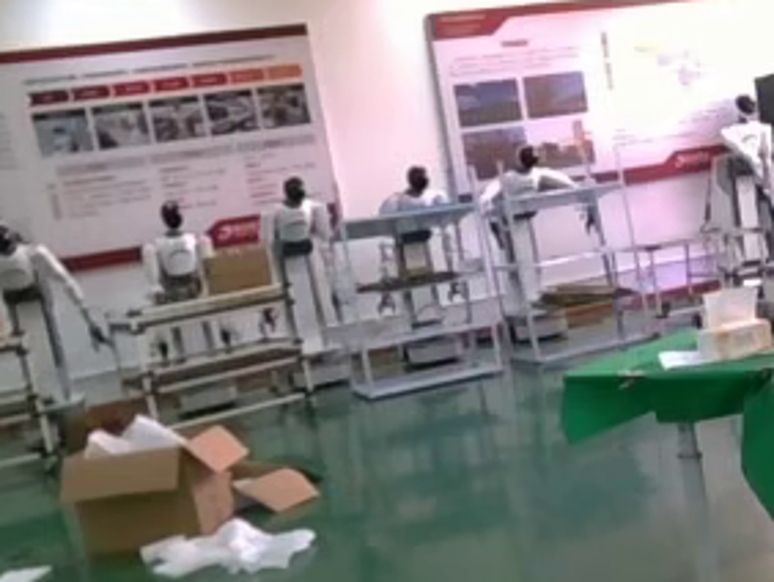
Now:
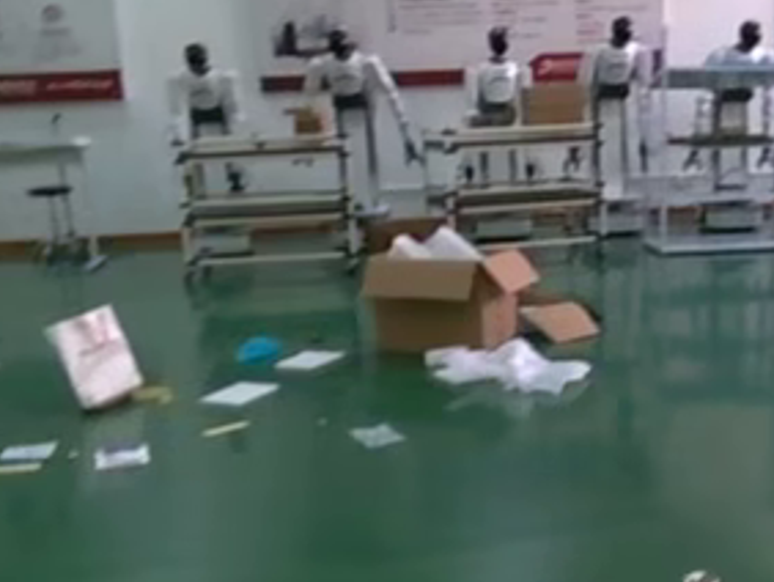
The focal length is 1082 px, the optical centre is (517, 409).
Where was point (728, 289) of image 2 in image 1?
[443, 421]
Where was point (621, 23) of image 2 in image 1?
[293, 182]
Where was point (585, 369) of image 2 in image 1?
[310, 536]
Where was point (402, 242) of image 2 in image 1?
[97, 438]
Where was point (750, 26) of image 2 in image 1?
[417, 171]
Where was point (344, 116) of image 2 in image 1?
[18, 311]
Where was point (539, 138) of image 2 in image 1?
[229, 305]
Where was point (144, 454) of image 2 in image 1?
out of view
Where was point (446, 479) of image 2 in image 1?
out of view
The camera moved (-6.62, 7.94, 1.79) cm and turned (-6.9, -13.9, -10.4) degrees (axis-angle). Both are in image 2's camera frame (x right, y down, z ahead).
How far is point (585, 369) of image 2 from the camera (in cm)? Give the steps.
Match in image 1: (310, 536)
Lens distortion: small
Corrected for the turn = (310, 536) rotated by (6.9, 13.9, 10.4) degrees = (567, 389)
Shift in y = 389 - 369 = 20 px
Pixels from centre = 389 - 409 = -20 px
Depth = (focal length * move down - pixels from centre * move ahead) / shift = (1082 * 7.94 - (-20) * 1.79) / 20 = (8591.08 - (-35.8)) / 20 = 8626.88 / 20 = 431.3 cm
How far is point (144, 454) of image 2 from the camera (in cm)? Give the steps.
Match in image 1: out of view, so can't triangulate
Estimated depth: about 359.7 cm
